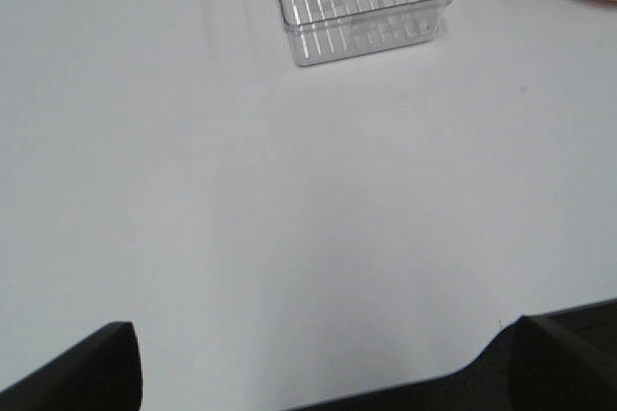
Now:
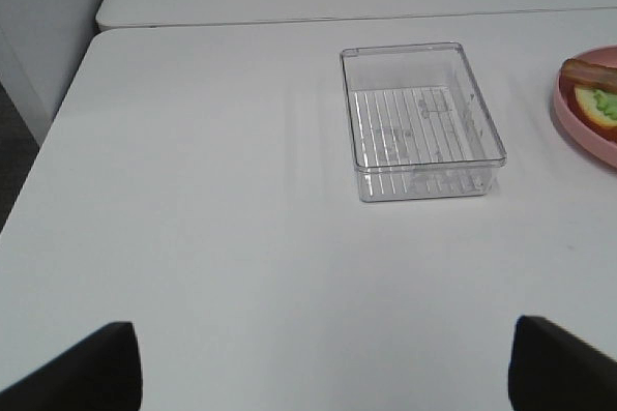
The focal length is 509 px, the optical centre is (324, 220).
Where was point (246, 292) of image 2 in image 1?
[186, 188]
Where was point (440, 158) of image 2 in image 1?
[380, 3]
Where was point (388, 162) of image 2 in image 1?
[322, 13]
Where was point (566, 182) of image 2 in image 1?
[518, 13]
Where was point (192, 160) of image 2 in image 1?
[91, 41]
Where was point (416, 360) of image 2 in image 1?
[376, 233]
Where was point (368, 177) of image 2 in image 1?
[301, 37]
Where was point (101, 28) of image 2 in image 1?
out of view
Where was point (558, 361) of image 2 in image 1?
on the gripper
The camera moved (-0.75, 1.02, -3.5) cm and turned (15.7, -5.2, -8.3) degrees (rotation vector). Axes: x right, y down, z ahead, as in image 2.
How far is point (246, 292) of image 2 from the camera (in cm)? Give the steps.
Same point in image 1: (186, 188)
Lens distortion: small
Without the rotation = (186, 188) rotated by (-15.7, 5.2, 8.3) degrees = (229, 312)
Parallax in y = 312 - 292 = 20 px
Pixels from centre = 312 - 220 = 92 px
Depth = (focal length * move down - pixels from centre * move ahead) / parallax = (509 * 1.02 - 92 * (-3.5)) / 20 = (519.18 - (-322)) / 20 = 841.18 / 20 = 42.1 cm
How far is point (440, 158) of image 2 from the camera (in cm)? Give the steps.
Same point in image 1: (380, 3)
Lens distortion: small
Without the rotation = (380, 3) rotated by (-15.7, 5.2, 8.3) degrees = (441, 164)
Parallax in y = 164 - 158 = 6 px, too small to triangulate
Estimated depth ≈ 51.7 cm
